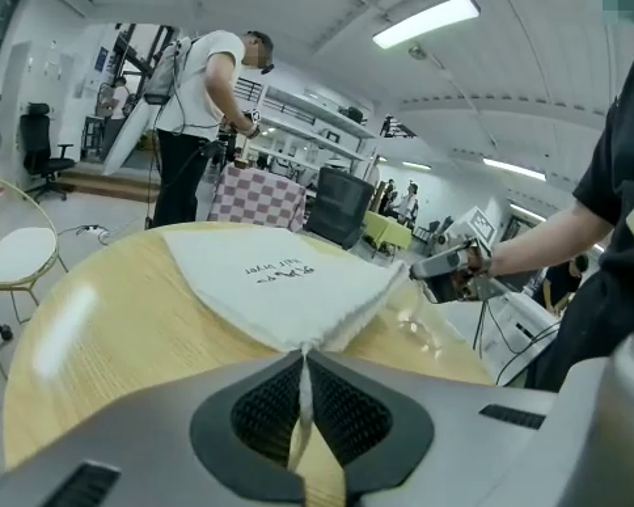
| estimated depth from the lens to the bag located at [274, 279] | 25.9 centimeters. |
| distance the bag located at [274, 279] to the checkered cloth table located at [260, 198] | 128.1 centimeters. |
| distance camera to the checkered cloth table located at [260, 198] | 140.3 centimeters. |
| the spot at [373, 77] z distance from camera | 282.0 centimeters. |
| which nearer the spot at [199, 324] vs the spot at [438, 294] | The spot at [199, 324]. |
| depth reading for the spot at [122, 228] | 143.2 centimeters. |
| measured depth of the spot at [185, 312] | 15.8 centimeters. |
